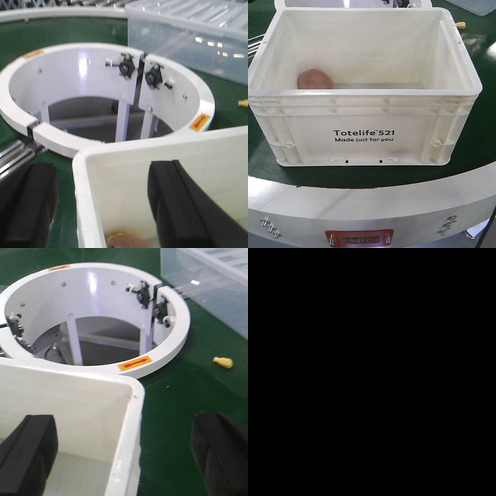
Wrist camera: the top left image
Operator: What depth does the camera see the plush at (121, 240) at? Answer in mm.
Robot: Estimated at 369 millimeters.
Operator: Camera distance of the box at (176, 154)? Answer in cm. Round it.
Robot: The box at (176, 154) sits about 33 centimeters away.
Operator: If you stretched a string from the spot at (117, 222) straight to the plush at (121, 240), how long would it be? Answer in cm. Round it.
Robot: Roughly 3 centimeters in a straight line.
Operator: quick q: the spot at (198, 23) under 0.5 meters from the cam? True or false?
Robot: false
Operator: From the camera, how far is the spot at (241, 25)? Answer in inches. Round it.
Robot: 34 inches or so.
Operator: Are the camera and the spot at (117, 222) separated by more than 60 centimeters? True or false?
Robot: false
